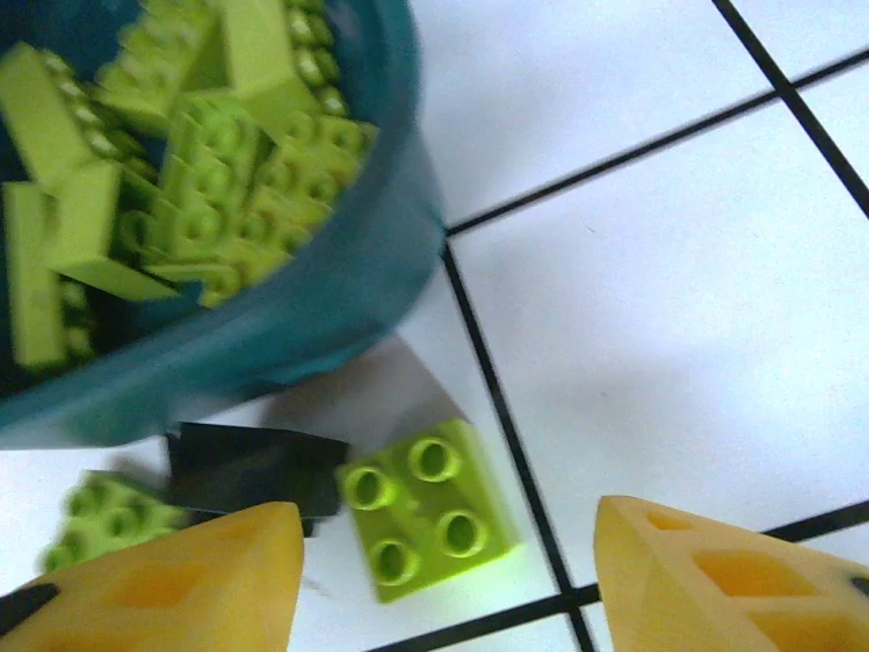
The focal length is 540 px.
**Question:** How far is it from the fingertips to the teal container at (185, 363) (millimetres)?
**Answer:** 54 mm.

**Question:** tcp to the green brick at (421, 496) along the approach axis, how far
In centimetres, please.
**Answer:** 2.1 cm.

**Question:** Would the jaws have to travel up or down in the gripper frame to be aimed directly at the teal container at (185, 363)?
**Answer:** Up.

